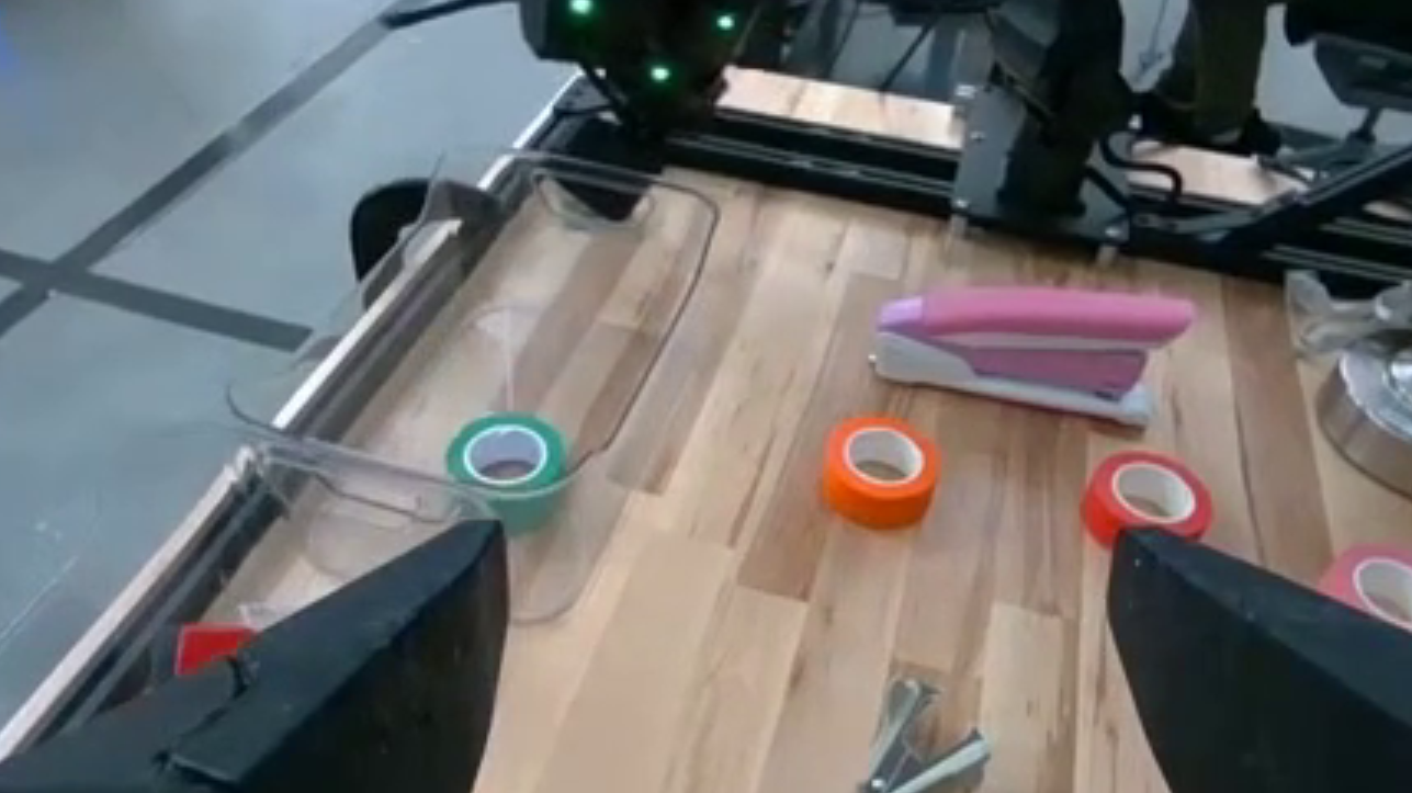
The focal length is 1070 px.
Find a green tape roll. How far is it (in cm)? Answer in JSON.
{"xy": [508, 445], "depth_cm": 57.2}
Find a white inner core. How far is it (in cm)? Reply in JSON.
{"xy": [1393, 590], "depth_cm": 52.8}
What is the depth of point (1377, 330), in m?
0.659
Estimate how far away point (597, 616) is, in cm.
51.8
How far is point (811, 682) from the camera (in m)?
0.495
